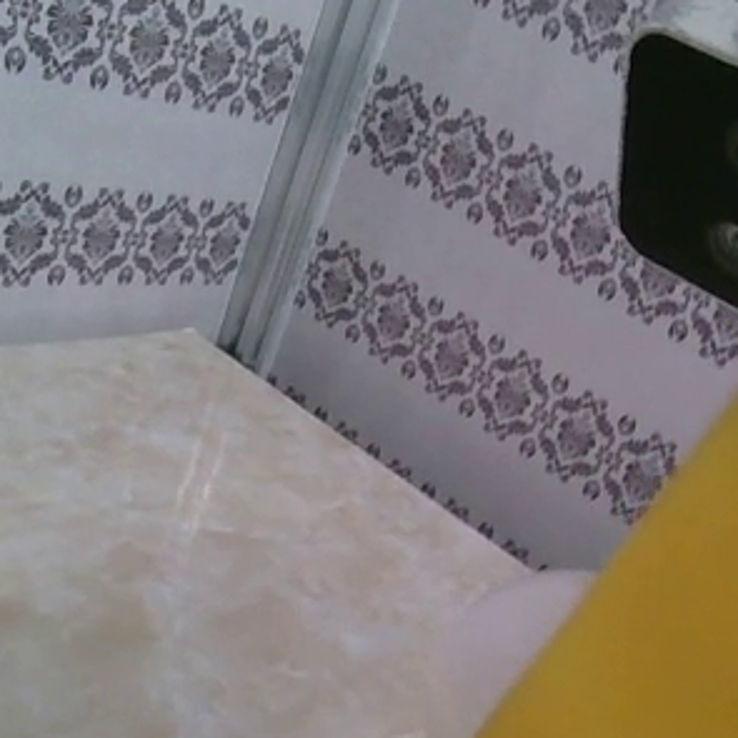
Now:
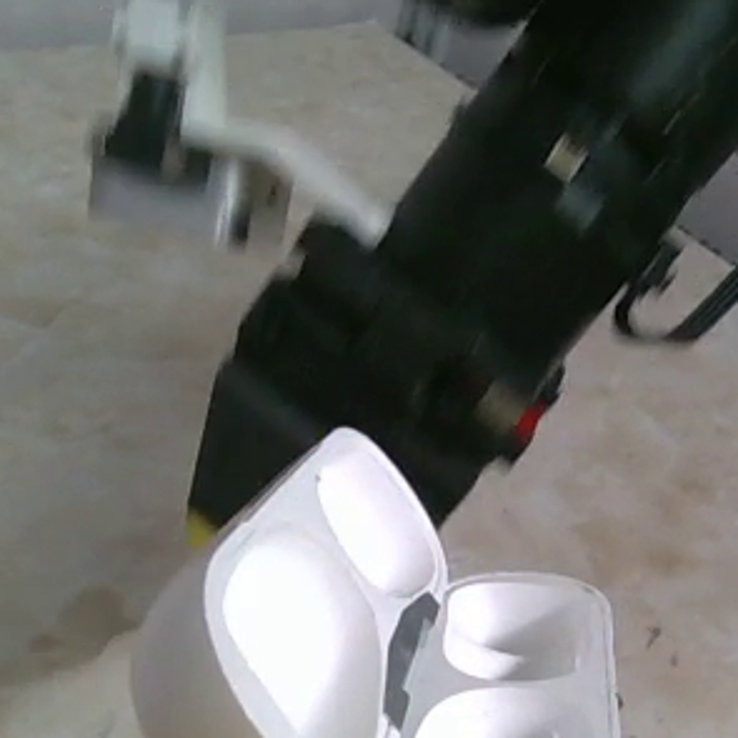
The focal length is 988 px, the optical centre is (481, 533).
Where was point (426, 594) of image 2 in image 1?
moved
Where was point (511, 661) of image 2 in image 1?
moved
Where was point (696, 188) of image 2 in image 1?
moved
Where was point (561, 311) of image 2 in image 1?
moved
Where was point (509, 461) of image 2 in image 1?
moved
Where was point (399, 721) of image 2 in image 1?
moved
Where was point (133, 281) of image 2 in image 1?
out of view
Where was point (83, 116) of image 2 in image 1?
out of view
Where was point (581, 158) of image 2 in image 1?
out of view
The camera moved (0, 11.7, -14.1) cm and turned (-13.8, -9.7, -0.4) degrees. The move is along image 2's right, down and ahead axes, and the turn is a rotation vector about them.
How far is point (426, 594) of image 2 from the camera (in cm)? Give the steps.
In image 1: it moved, so can't triangulate
Depth ≈ 10.4 cm
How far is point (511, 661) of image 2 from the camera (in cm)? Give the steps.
In image 1: it moved, so can't triangulate
Depth ≈ 10.6 cm
